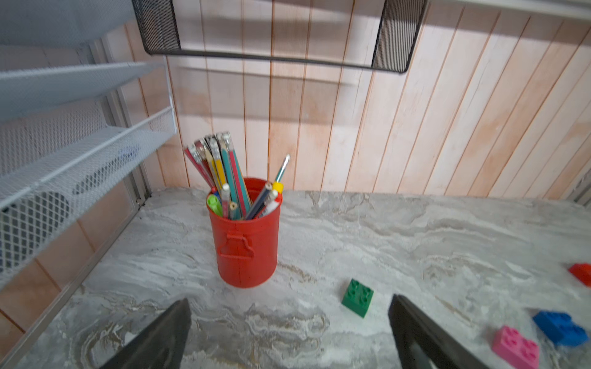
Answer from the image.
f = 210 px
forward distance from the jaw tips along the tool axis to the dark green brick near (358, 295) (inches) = 4.7
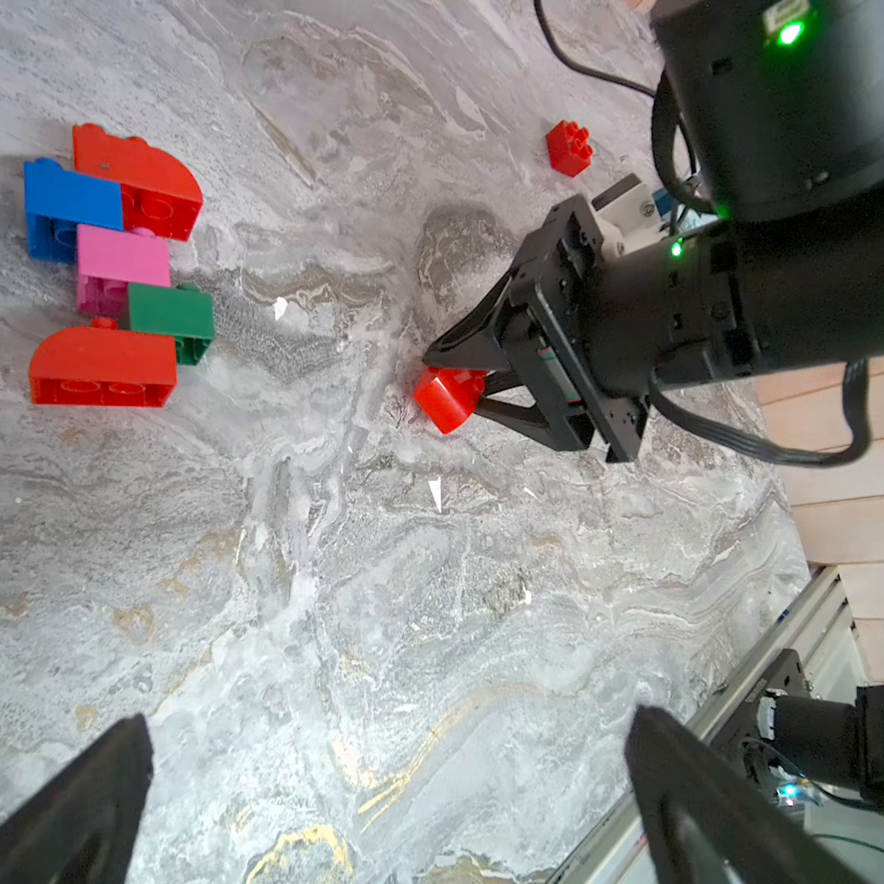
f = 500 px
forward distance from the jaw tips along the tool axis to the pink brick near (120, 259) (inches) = 5.5
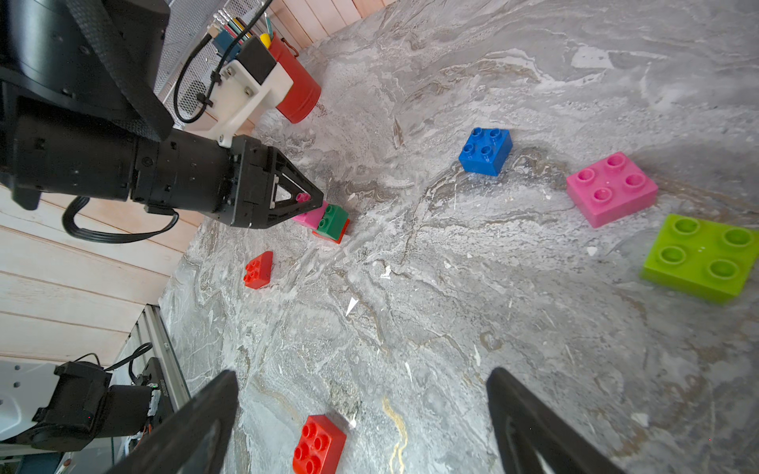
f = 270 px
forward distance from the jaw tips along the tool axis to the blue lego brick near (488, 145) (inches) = 6.9
